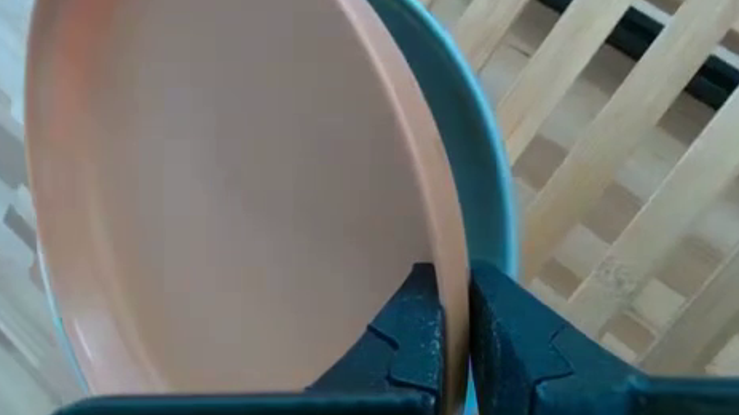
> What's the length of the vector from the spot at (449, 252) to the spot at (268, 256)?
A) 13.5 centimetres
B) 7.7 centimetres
B
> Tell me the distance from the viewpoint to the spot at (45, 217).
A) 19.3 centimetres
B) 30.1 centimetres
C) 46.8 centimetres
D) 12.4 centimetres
A
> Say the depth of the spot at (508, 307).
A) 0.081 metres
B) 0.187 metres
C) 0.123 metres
A
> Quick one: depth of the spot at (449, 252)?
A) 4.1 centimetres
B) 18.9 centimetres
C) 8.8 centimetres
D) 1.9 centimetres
C
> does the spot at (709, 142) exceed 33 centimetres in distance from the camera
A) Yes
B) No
B
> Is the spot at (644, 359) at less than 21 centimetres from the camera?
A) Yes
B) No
A
